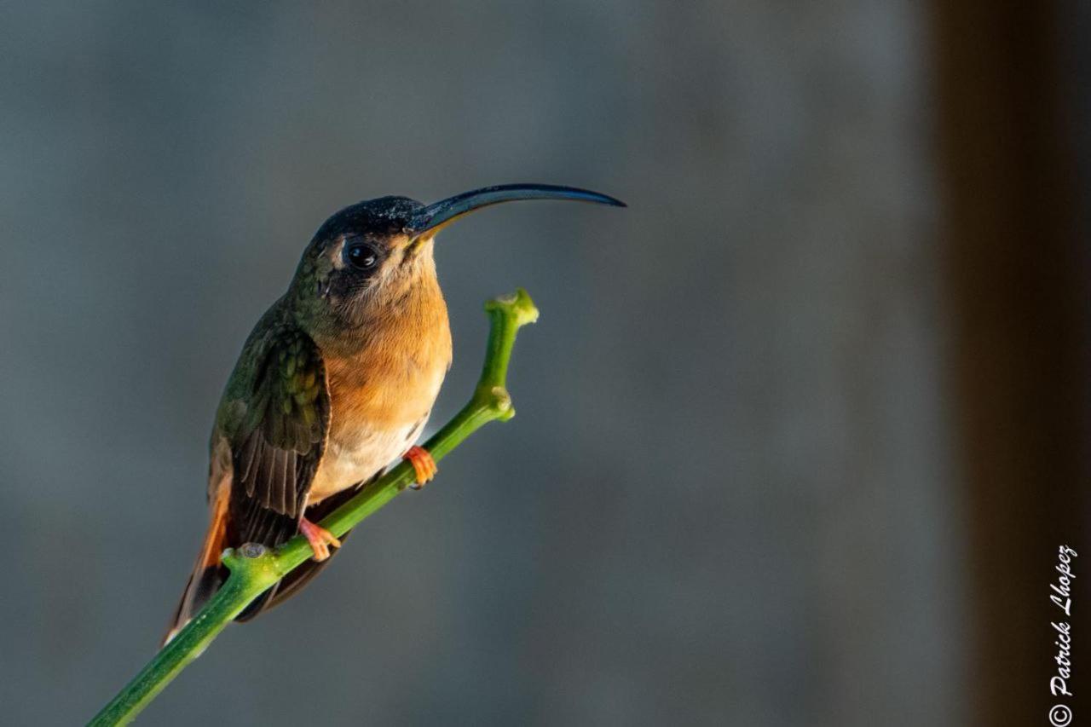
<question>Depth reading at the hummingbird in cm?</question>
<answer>26.1</answer>
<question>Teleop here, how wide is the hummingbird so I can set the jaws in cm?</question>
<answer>3.8</answer>
